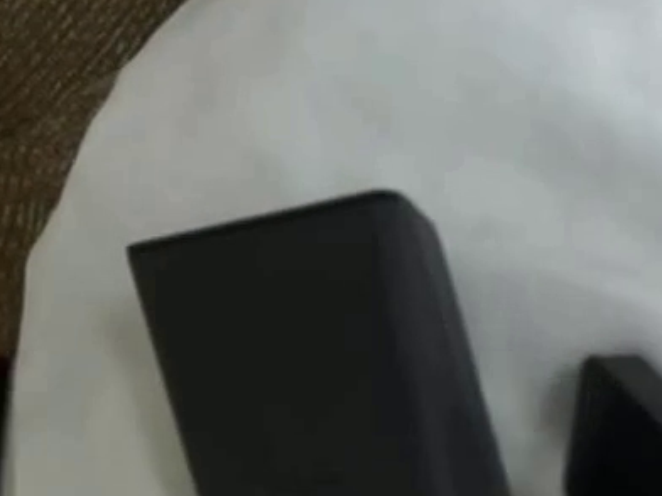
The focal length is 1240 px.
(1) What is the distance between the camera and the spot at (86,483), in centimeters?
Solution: About 21.5 cm.
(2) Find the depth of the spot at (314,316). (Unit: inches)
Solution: Estimated at 7.1 in.
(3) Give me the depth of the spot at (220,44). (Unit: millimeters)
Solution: Looks like 221 mm.
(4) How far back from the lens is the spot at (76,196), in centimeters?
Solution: The camera is 22.1 cm from the spot at (76,196).
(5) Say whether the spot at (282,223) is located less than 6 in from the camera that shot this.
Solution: no
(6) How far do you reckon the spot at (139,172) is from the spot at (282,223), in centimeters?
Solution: About 4.3 cm.
